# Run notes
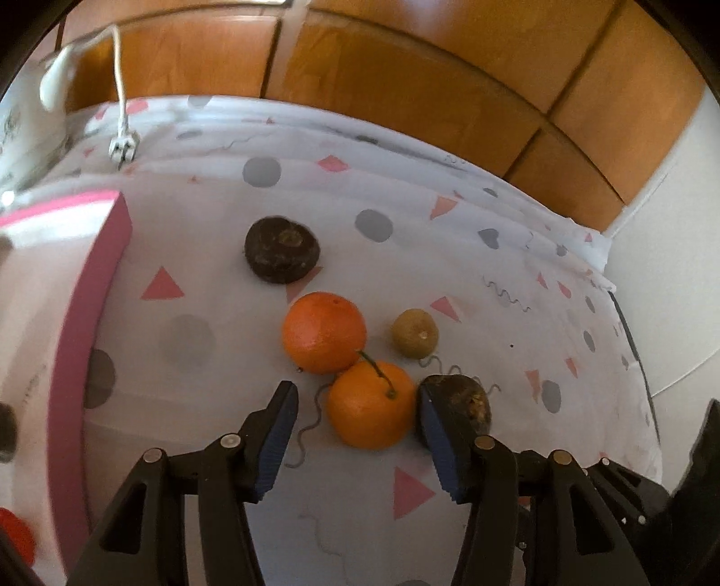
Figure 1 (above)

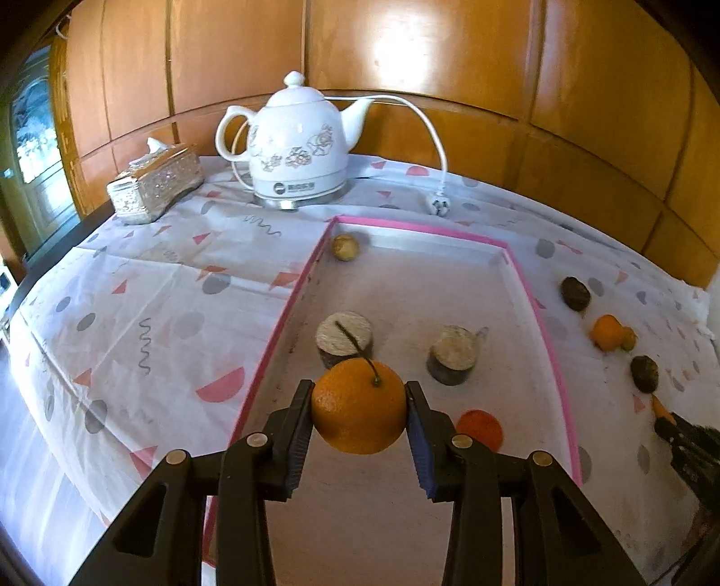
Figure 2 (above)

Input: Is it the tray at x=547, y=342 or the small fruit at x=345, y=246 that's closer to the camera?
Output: the tray
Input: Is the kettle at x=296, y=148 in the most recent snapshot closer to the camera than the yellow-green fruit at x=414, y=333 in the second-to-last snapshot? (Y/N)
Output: N
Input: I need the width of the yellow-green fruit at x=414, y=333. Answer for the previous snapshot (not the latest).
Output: 0.03 m
